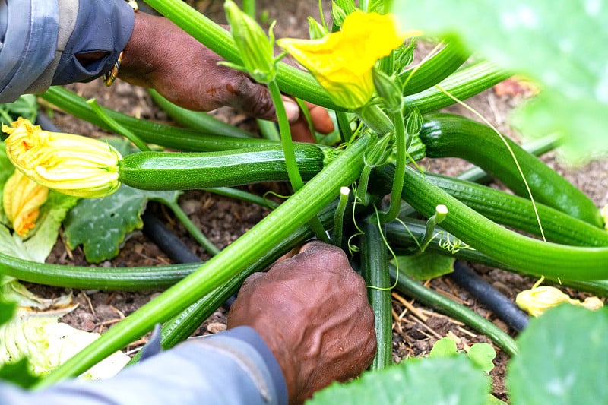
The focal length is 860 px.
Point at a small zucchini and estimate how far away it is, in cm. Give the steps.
Pixel: (217, 168)
Edges: (120, 174), (331, 159)
Span in the image = sqrt((331 - 120)**2 + (174 - 159)**2) = 212 px
True span ~ 17.5 cm
Depth = focal length * true span / span in the image = 860 * 17.5 / 212 = 71.0 cm
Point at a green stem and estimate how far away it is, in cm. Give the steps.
Pixel: (224, 263)
Edges: (37, 386), (368, 142)
Span in the image = sqrt((368 - 37)**2 + (386 - 142)**2) = 411 px
True span ~ 29.2 cm
Depth = focal length * true span / span in the image = 860 * 29.2 / 411 = 61.1 cm
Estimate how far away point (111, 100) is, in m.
0.947
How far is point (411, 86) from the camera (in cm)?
68.8
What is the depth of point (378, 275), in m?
0.733
